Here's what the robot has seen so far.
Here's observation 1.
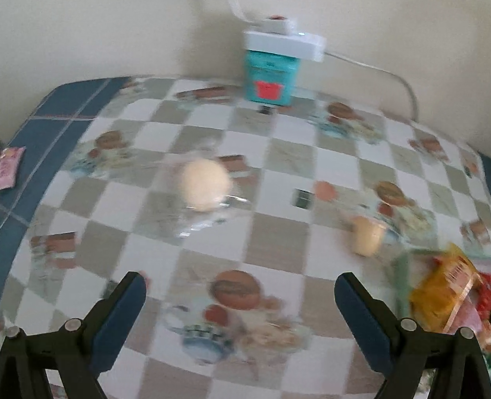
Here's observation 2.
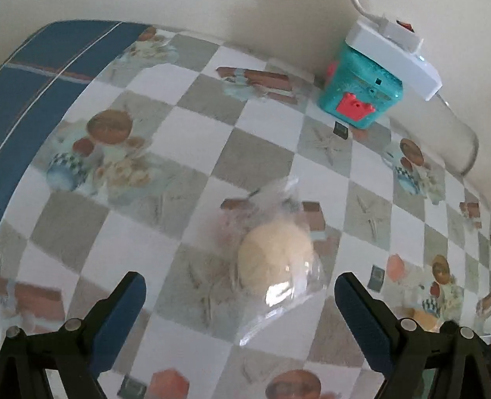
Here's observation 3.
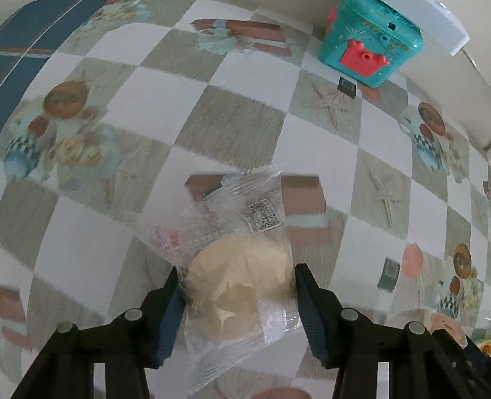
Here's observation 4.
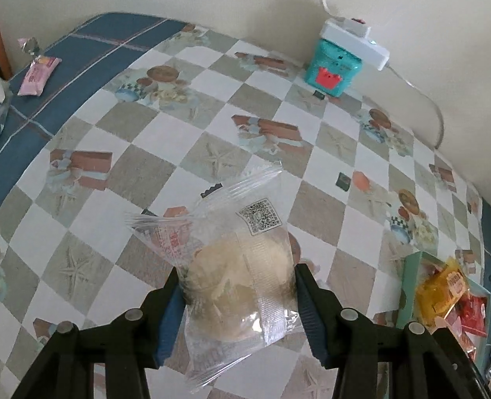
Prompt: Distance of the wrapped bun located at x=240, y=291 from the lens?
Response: Approx. 0.094 m

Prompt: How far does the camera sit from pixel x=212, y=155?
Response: Approx. 0.268 m

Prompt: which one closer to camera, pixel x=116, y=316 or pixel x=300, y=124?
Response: Pixel x=116, y=316

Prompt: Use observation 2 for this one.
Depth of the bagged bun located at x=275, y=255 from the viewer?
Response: Approx. 0.152 m

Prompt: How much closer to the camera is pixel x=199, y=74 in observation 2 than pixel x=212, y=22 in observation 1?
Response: 0.080 m

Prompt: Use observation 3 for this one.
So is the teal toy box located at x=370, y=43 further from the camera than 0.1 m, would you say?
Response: Yes

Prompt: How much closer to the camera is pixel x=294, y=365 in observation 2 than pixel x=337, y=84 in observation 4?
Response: 0.190 m

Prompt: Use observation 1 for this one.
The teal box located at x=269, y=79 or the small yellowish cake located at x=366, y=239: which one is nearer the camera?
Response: The small yellowish cake

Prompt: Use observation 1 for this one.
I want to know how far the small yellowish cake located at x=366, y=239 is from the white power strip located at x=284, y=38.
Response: Approx. 0.282 m

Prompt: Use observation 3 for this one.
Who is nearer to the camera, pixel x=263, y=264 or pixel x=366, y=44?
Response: Pixel x=263, y=264

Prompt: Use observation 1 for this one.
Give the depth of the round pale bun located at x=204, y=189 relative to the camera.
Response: Approx. 0.243 m

